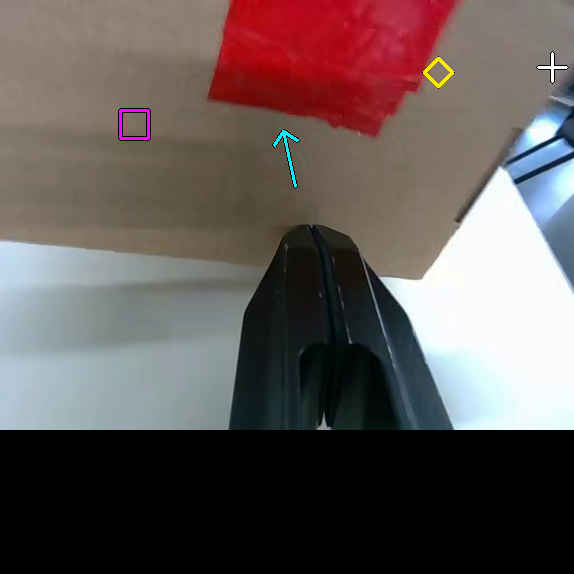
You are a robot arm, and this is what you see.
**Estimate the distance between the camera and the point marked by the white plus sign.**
About 7.4 cm

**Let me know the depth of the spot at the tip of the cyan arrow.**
About 7.6 cm

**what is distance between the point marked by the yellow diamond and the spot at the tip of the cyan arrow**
About 3.4 cm

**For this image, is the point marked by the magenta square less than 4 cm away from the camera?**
No

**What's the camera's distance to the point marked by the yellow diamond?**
About 7.2 cm

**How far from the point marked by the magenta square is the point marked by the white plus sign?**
About 8.9 cm

